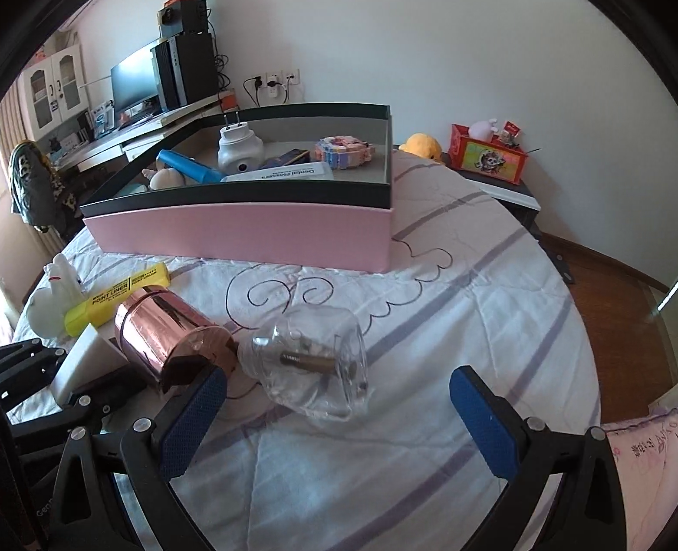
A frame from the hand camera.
The picture puts pixel [374, 158] at a depth of 28.0 centimeters.
Of pixel [419, 72] and pixel [396, 242], the more distant from the viewpoint is pixel [419, 72].
Measured point to point, pixel [164, 130] and pixel [550, 202] are 192.9 centimeters apart.
As the crow flies, pixel [396, 242] to pixel [419, 72] is 119.0 centimeters.
Going straight from pixel [422, 306] to pixel [374, 158] covers 20.2 centimeters.
Pixel [550, 202] is at a depth of 114.2 centimeters.
Measured from the camera, pixel [422, 306] is 14.3 centimeters away.
From the lens, pixel [164, 130] is about 76.7 centimeters away.
